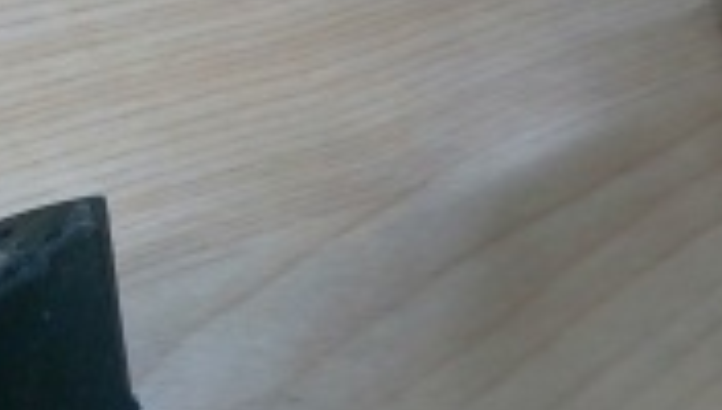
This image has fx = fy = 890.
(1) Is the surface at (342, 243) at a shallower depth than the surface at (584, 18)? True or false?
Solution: true
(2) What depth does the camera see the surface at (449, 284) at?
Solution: about 0.126 m
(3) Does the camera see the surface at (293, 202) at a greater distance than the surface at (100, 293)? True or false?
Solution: true
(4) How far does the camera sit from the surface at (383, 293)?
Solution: about 0.125 m
